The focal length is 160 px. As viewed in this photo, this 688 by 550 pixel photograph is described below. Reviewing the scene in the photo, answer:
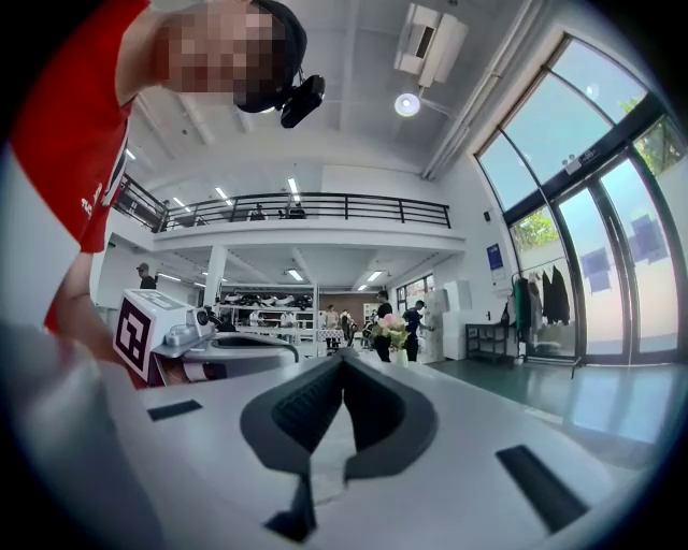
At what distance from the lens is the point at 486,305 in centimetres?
262.5

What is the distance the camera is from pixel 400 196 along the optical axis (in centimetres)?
376.0

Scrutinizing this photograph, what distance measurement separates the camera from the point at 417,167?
3.934 meters

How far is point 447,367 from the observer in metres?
2.514

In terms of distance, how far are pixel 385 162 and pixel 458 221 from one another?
2.494 meters

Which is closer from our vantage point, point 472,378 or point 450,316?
point 472,378

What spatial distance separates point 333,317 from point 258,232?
402.8cm

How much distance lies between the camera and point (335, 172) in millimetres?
3841

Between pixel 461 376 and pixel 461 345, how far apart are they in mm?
1005

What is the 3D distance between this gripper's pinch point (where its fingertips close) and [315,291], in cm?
294.3

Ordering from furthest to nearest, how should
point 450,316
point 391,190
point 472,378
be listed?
point 391,190 → point 450,316 → point 472,378

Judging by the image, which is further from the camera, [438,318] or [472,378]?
[438,318]

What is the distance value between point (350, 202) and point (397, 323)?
11.056ft

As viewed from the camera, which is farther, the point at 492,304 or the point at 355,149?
the point at 355,149

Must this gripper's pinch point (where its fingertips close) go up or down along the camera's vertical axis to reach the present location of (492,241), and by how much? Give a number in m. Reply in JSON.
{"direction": "up", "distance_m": 0.751}

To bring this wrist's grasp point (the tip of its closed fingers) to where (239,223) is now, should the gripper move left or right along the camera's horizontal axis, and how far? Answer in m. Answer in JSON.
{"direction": "left", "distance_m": 2.173}

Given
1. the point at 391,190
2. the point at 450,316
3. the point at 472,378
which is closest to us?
the point at 472,378

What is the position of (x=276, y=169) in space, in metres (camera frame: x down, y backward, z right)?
(-3.449, -4.376, -2.205)

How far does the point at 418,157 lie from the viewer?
155.65 inches

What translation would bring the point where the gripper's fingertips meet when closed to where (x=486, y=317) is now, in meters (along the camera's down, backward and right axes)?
(0.747, -2.483, 2.800)

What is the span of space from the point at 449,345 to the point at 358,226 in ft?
10.659

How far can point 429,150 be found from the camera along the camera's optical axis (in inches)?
157.17

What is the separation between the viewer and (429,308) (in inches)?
156.79

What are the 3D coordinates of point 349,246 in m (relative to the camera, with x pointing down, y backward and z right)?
(-0.612, -3.178, 0.076)

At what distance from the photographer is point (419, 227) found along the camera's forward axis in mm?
3230

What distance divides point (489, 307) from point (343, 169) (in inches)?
186.30

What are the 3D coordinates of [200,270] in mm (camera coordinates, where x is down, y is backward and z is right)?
(-249, -4508, -5042)
